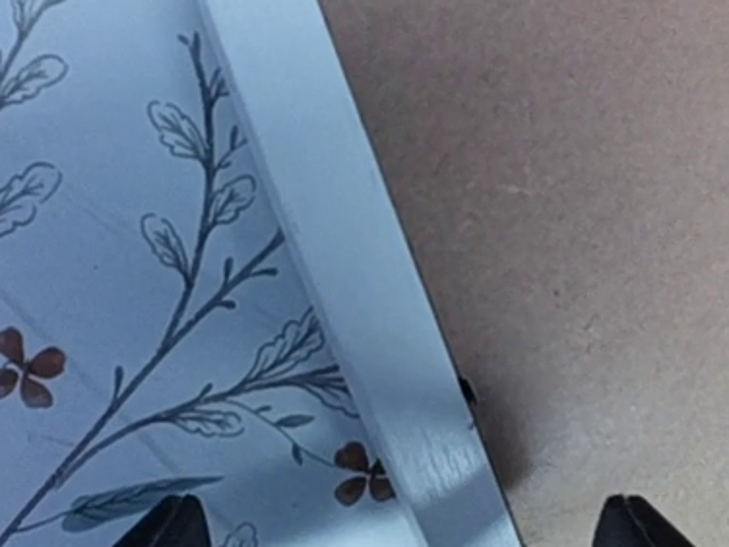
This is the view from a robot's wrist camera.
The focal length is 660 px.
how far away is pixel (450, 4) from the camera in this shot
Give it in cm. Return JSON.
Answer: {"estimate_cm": 10.6}
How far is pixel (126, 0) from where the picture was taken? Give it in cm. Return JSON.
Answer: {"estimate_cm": 9.5}
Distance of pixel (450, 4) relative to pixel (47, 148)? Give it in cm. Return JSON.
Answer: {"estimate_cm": 7.1}
